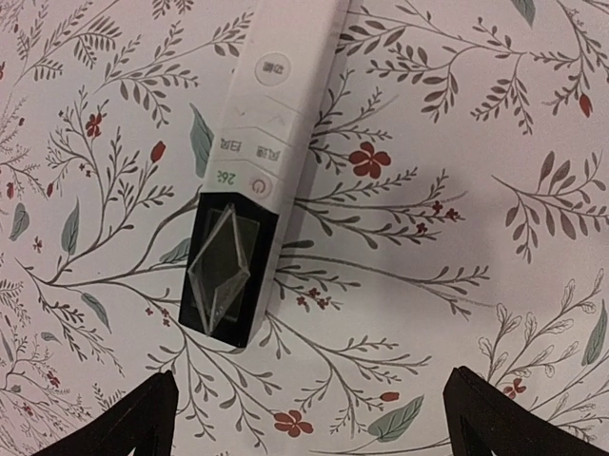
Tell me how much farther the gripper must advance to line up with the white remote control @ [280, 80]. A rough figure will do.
5 cm

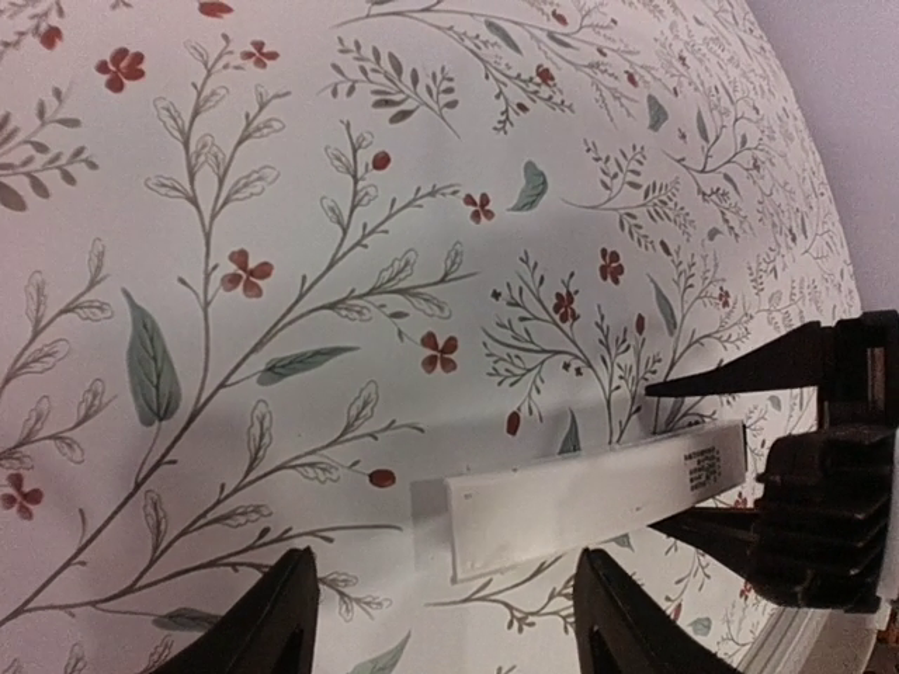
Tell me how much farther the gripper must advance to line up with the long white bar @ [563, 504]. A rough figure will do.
3 cm

